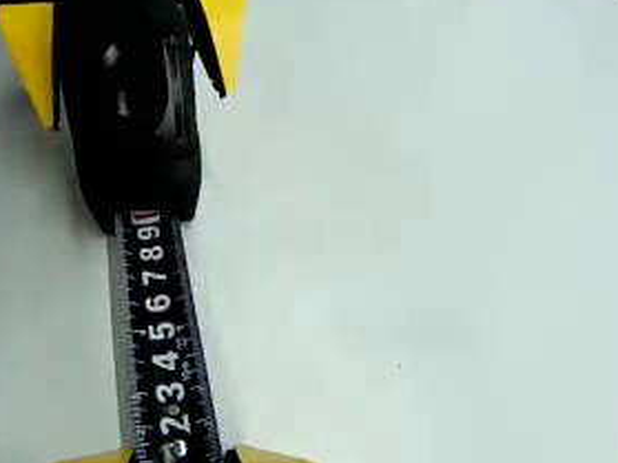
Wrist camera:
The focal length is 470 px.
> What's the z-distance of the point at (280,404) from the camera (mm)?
138 millimetres.
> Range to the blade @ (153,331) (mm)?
135 millimetres.
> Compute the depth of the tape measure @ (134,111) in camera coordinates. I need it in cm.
14.2 centimetres.
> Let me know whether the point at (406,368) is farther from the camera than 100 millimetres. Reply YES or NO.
YES.
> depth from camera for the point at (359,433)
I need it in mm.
136 millimetres.
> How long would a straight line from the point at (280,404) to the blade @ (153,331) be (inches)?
1.8 inches.
